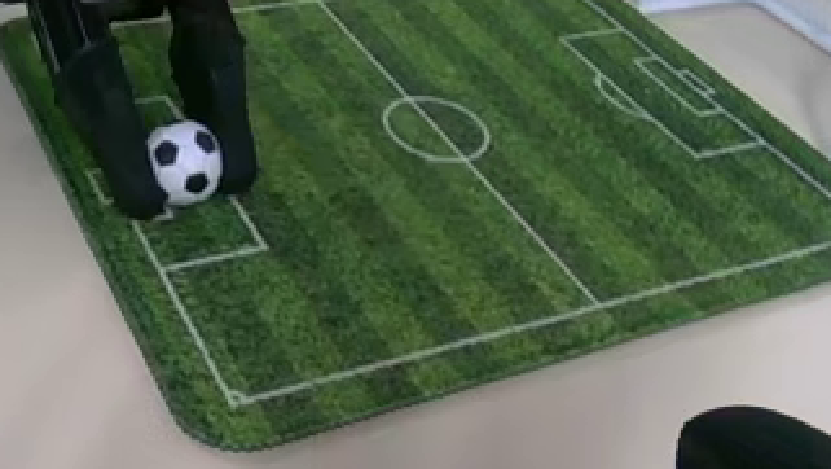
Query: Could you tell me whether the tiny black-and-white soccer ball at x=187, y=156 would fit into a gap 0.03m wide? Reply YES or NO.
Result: YES
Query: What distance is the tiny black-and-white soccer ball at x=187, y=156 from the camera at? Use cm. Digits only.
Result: 27.0
